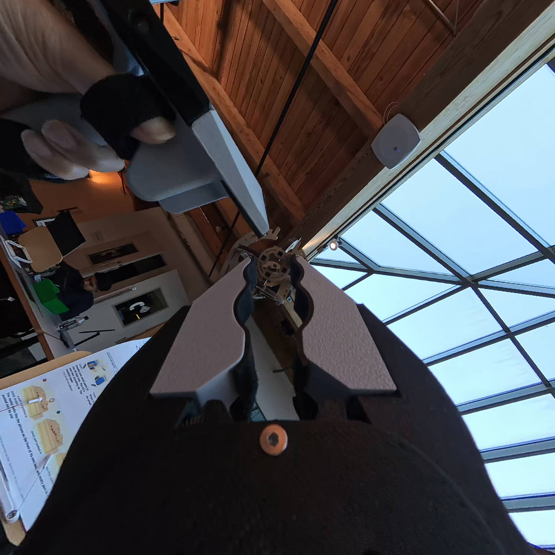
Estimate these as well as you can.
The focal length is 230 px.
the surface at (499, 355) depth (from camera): 11.0 feet
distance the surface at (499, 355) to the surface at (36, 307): 17.2 feet
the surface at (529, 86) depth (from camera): 5.9 feet
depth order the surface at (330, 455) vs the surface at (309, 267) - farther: The surface at (309, 267)
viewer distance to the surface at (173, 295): 15.5 feet
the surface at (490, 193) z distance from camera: 8.1 feet
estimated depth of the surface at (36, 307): 5.4 feet
